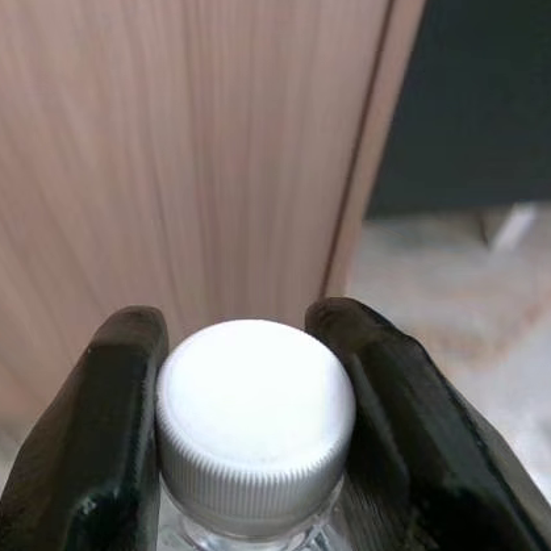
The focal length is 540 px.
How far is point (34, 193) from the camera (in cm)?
37.4
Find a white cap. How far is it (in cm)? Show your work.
Pixel: (255, 397)
Opposite edges: (255, 320), (255, 537)
Apparent size = 537 - 320 = 217 px
True size ≈ 3.1 cm
Depth = focal length · true size / apparent size = 540 · 3.1 / 217 = 7.7 cm
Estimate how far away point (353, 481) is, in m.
0.07
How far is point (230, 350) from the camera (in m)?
0.08
